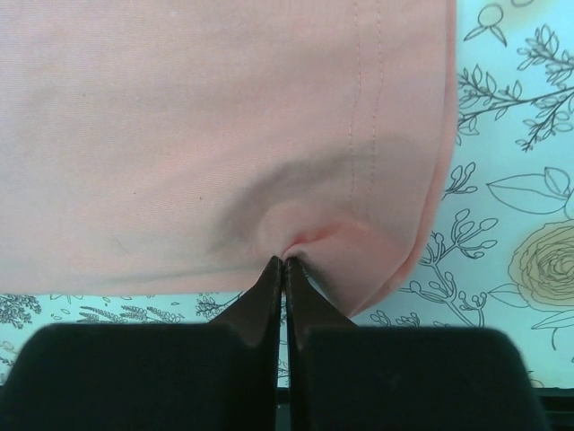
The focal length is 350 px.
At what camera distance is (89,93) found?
137mm

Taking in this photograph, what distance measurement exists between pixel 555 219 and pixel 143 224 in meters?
0.160

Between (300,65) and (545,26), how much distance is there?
71 millimetres

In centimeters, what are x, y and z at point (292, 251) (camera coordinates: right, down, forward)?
(0.2, 1.3, 14.2)

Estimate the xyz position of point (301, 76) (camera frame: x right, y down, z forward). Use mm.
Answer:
(5, -48, 118)

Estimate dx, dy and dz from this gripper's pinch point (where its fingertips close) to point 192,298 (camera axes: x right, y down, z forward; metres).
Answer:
(-0.046, 0.020, 0.026)

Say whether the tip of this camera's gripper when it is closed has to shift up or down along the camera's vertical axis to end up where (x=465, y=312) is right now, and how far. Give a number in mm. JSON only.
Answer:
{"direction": "down", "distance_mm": 19}

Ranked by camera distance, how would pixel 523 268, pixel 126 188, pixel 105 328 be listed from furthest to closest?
pixel 126 188 > pixel 523 268 > pixel 105 328

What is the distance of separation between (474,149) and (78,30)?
0.479 ft

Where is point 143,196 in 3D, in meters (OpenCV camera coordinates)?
(-0.062, -0.010, 0.151)

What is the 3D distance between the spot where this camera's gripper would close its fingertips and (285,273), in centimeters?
2.5

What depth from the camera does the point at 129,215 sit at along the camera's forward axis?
0.156m

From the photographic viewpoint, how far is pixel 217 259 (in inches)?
6.17

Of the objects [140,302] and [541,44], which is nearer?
[541,44]

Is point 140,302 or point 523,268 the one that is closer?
point 523,268

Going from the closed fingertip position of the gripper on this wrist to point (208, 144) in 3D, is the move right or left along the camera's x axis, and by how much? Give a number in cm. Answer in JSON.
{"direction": "left", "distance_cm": 2.9}

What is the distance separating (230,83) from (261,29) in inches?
0.81

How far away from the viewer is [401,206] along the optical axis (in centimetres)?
12.8

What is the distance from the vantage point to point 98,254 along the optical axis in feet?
0.555

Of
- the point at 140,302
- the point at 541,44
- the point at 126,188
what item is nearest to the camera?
the point at 541,44

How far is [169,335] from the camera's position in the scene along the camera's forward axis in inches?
1.32

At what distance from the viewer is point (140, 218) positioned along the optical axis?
6.09 inches

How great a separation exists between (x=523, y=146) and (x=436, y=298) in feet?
0.218

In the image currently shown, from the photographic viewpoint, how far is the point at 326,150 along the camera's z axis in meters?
0.125

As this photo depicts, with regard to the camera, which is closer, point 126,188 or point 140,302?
point 126,188

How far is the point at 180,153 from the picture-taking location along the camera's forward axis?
140 mm
